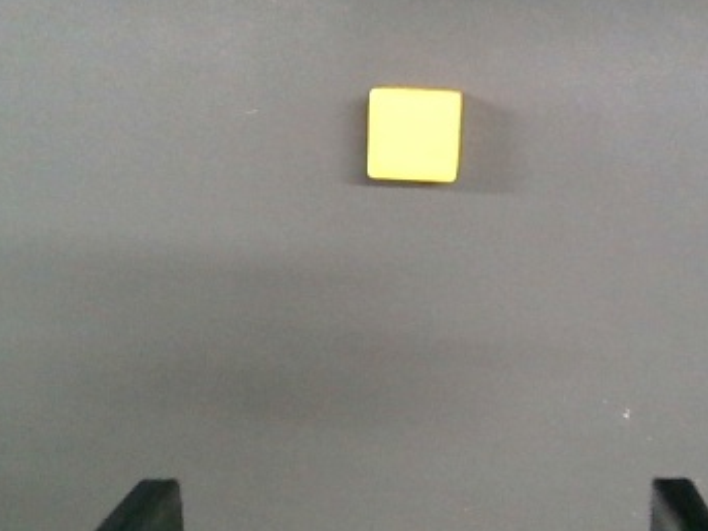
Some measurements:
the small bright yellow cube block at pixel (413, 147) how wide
Roughly 51mm.
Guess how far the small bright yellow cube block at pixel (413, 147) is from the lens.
Close to 453mm.
